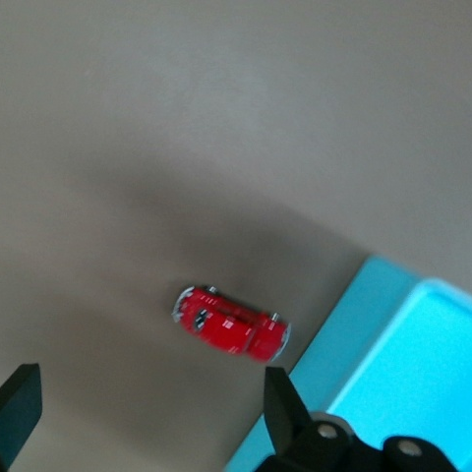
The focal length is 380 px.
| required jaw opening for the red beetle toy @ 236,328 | 48 millimetres. |
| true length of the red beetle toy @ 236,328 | 115 millimetres. |
